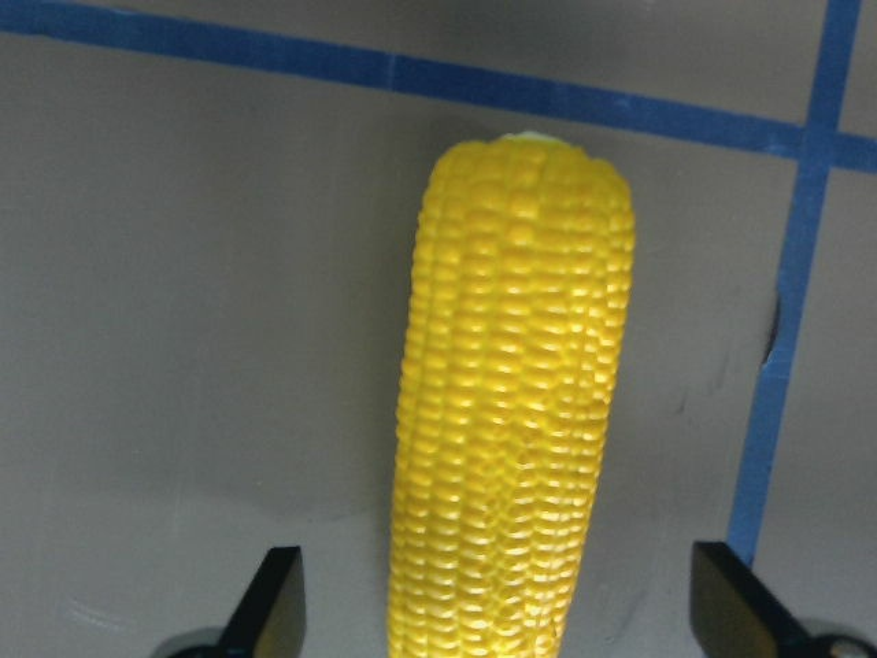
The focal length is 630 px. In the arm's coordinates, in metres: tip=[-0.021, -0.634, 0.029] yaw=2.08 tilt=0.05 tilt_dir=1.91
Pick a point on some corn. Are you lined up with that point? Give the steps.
Corn: pixel (525, 247)
Going straight down, the gripper lands at: (491, 558)
Gap right in the picture ≈ 0.004 m
Gap up in the picture ≈ 0.078 m
Picture right, in the arm's axes = (cos(yaw), sin(yaw)) = (cos(2.08), sin(2.08)) = (-0.487, 0.873)
Picture up, in the arm's axes = (-sin(yaw), cos(yaw)) = (-0.873, -0.487)
Move = gap right × picture right + gap up × picture up = 0.004 × (-0.487, 0.873) + 0.078 × (-0.873, -0.487) = (-0.070, -0.034) m
Target = tip + move = (-0.021, -0.634) + (-0.070, -0.034) = (-0.091, -0.668) m
Distance to move = √((-0.070)² + (-0.034)²) = 0.078 m
Lined up (within 0.02 m)? 0.078 ≥ 0.02, so no
